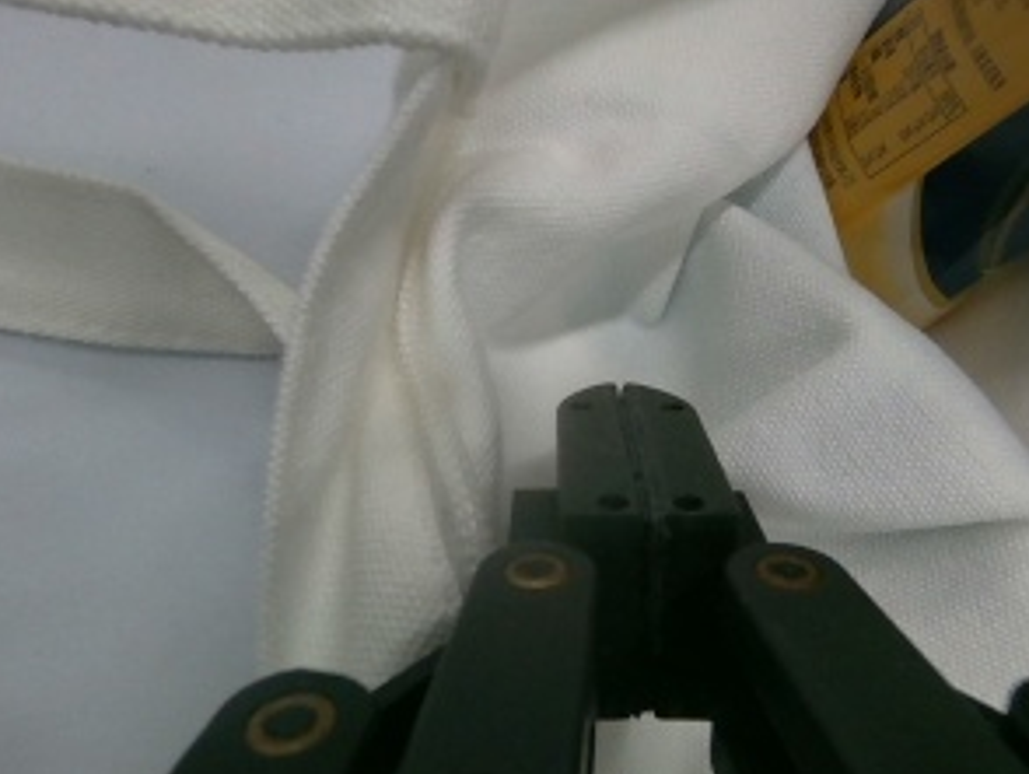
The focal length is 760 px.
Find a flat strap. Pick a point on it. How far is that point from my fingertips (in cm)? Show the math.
Where the fingertips would meet: pixel (611, 453), depth ≈ 11.4 cm
Flat strap: pixel (15, 246), depth ≈ 11.0 cm
Ahead = object depth − fingertip depth = 11.0 − 11.4 = -0.4 cm
Right of the fingertips ≈ -8.7 cm
Down from the fingertips ≈ -3.0 cm
Distance = √(ahead² + right² + down²) = √((-0.4)² + (-8.7)² + (-3.0)²) = 9.2 cm
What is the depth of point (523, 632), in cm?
6.4
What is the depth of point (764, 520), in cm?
9.6
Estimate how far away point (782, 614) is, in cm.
6.6
